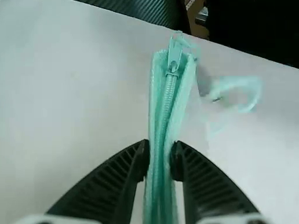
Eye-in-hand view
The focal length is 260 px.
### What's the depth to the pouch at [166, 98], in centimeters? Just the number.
15.7

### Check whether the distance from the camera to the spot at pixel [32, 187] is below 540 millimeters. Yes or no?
Yes

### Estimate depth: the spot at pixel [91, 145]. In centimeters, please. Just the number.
38.5

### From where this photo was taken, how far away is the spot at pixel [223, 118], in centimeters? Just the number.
36.0

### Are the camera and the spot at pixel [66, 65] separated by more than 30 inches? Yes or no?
No

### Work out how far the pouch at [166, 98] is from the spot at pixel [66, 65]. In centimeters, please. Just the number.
35.7

